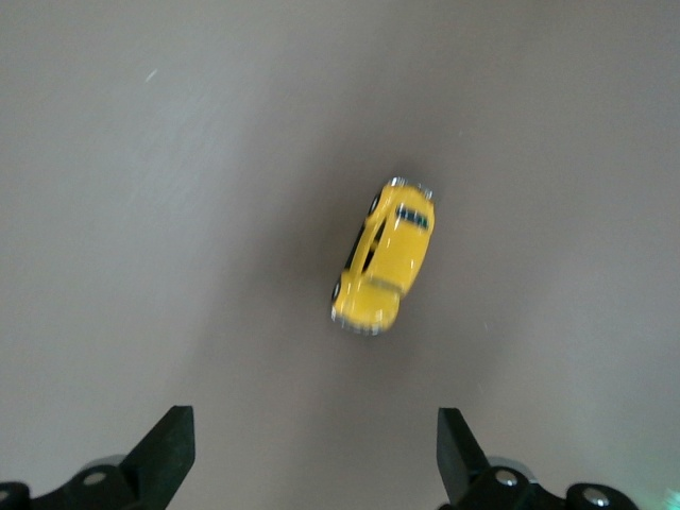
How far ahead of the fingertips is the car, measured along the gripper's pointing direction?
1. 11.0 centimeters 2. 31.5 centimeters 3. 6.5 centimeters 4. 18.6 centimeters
1
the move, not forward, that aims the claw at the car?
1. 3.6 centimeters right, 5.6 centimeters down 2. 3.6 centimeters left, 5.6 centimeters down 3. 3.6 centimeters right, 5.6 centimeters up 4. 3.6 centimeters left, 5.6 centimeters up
3
